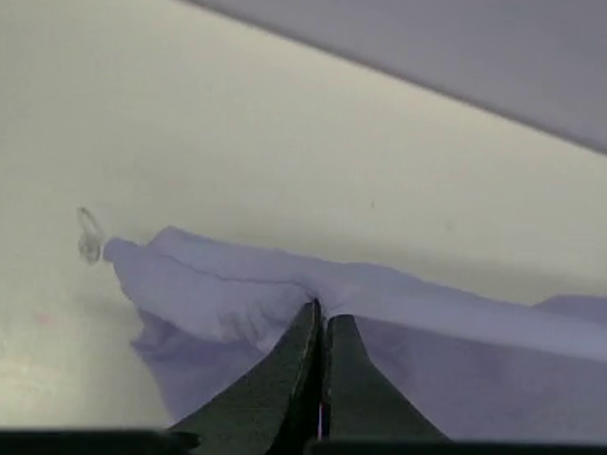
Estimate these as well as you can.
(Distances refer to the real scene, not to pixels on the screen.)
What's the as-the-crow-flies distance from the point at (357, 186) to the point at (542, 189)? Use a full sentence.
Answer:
The vector from the point at (357, 186) to the point at (542, 189) has a length of 226 millimetres.
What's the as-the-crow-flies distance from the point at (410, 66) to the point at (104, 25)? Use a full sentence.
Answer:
The vector from the point at (410, 66) to the point at (104, 25) has a length of 283 millimetres.
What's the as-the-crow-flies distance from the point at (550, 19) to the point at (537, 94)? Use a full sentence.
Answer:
The vector from the point at (550, 19) to the point at (537, 94) has a length of 116 millimetres.
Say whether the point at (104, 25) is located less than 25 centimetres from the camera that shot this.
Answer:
no
